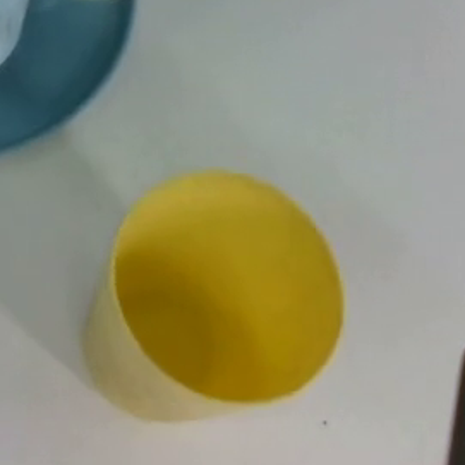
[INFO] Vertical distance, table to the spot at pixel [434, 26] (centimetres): 0.0
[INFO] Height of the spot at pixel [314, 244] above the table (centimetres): 8.4
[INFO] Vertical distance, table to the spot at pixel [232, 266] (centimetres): 4.4
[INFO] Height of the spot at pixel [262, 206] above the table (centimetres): 7.9
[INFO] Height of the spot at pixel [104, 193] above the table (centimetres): 0.0
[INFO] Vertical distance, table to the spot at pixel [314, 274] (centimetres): 7.8
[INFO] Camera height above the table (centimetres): 37.5
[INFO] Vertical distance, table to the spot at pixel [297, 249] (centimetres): 7.6
